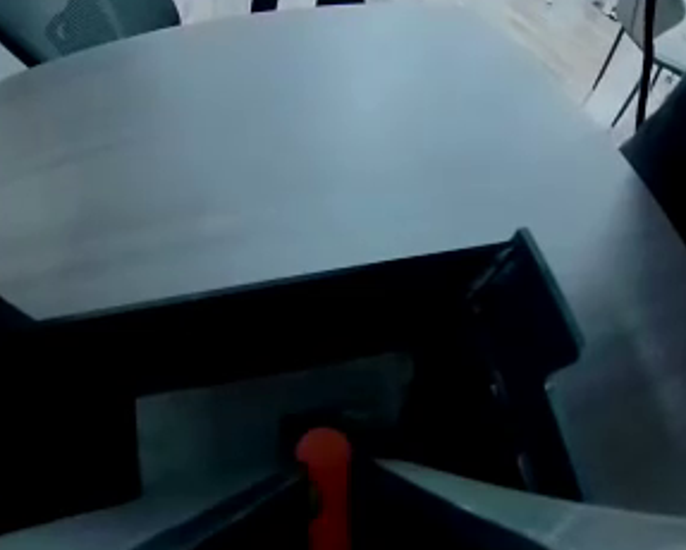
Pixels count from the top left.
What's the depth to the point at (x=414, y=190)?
The range from the camera to the point at (x=414, y=190) is 19.2 centimetres.

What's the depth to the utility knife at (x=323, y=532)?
The range from the camera to the utility knife at (x=323, y=532) is 9.3 centimetres.

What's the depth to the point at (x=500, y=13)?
The range from the camera to the point at (x=500, y=13) is 204.9 centimetres.

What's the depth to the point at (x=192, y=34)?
The range from the camera to the point at (x=192, y=34) is 26.0 centimetres.

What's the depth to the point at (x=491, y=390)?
The range from the camera to the point at (x=491, y=390) is 11.9 centimetres.

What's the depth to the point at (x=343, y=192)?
The range from the camera to the point at (x=343, y=192) is 18.6 centimetres.

